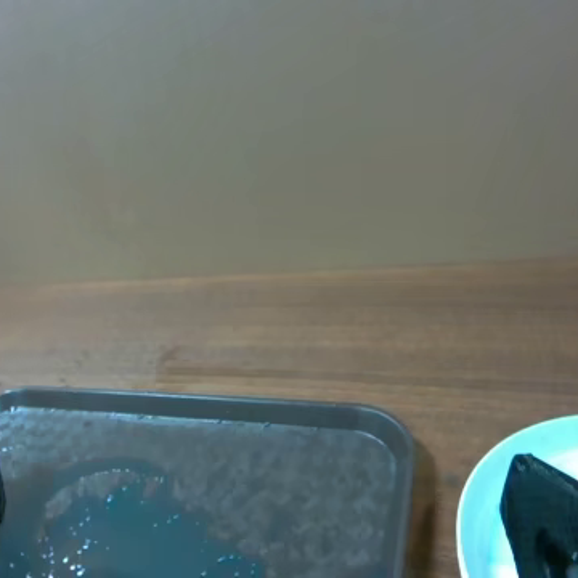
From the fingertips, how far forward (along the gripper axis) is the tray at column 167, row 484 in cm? 20.1 cm
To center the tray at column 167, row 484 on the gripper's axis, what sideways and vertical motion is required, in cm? left 6.1 cm, down 20.5 cm
